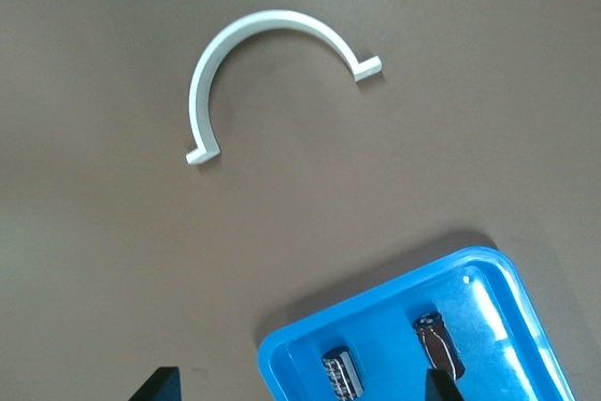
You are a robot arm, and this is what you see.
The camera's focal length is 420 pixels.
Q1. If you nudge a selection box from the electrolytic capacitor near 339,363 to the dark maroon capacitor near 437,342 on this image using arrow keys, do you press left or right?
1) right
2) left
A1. 1

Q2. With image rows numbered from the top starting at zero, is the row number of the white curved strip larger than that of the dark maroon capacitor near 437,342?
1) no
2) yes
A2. 1

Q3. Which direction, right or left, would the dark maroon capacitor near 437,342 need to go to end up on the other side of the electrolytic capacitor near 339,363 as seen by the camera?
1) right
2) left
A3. 2

